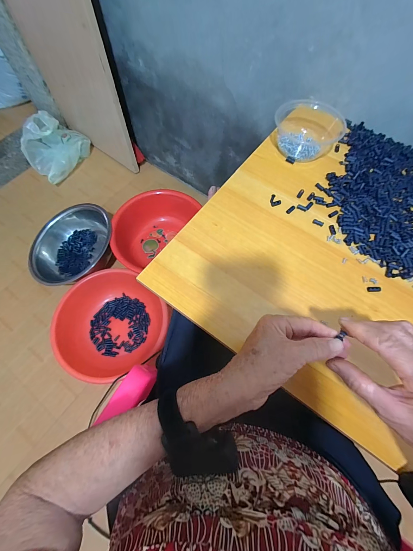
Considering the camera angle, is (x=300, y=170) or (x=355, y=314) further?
(x=300, y=170)

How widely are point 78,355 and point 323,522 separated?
73.9cm

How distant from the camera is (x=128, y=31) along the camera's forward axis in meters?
0.69

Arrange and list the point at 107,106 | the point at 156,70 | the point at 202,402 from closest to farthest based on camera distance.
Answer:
the point at 202,402, the point at 156,70, the point at 107,106

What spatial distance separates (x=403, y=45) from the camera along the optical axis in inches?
16.59

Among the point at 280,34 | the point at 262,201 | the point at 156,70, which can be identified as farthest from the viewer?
the point at 156,70

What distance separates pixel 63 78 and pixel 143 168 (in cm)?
43.1

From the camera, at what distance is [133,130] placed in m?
1.04

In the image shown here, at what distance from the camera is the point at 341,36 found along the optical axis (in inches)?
17.74

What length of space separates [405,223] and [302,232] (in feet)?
0.64

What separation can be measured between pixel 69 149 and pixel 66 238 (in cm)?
41.2

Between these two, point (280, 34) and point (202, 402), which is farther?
point (280, 34)

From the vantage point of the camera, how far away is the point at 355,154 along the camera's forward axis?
50.8 cm

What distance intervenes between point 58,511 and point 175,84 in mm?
961

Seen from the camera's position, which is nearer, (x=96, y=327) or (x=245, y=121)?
(x=245, y=121)

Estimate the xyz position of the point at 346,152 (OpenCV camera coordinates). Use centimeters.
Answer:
(30.3, -26.8, 51.8)

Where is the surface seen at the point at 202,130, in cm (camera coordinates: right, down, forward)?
(-1.6, -50.5, 81.8)

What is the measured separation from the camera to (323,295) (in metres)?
0.38

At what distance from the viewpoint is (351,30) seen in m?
0.44

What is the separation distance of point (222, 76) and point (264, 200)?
43.9cm

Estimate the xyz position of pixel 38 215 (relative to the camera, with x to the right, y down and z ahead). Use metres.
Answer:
(-0.738, -0.263, 1.020)

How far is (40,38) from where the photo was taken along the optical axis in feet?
2.67

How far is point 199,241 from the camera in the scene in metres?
0.41
